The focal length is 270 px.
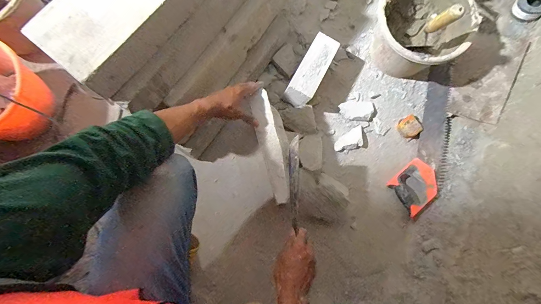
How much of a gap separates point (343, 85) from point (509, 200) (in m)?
0.532

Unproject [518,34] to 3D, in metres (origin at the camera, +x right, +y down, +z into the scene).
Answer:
(0.781, -0.371, 0.847)

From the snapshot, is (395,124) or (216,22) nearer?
(216,22)

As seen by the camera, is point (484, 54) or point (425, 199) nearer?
point (425, 199)

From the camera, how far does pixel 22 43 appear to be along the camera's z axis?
0.816m

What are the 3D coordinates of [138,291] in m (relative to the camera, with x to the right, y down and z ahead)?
(-0.208, 0.219, 0.421)

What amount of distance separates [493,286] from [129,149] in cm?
71.4

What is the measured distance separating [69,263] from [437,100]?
0.989 metres

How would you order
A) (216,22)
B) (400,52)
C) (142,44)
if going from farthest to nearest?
(400,52), (216,22), (142,44)

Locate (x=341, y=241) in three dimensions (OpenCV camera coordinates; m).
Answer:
(0.212, 0.267, 0.806)

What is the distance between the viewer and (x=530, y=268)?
0.483 meters

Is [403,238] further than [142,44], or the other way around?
[403,238]

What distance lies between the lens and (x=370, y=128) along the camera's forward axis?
854 mm

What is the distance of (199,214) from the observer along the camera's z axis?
812 mm

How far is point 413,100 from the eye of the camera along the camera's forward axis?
0.875 m

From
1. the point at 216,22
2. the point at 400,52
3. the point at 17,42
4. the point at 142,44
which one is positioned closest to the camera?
the point at 142,44

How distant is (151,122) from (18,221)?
206 millimetres

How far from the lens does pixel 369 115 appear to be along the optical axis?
2.810ft

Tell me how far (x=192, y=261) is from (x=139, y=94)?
19.37 inches

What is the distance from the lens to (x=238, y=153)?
817 mm

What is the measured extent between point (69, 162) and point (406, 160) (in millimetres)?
829

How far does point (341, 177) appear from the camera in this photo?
2.731 ft

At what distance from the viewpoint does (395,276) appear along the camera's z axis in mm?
736
